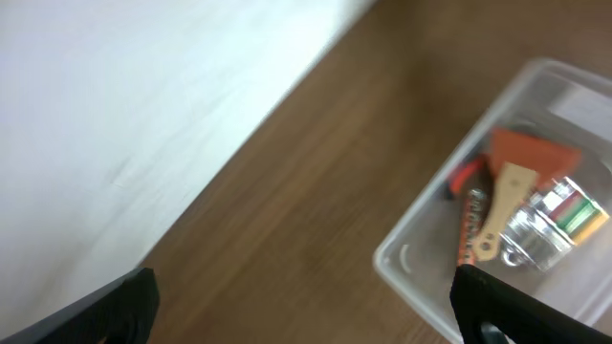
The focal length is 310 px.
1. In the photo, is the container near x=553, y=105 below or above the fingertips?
Above.
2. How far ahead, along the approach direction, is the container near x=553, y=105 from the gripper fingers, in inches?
Roughly 12.3 in.
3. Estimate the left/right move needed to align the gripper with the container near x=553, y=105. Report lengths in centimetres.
Right 30.9 cm.
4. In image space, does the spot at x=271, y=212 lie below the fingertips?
No.
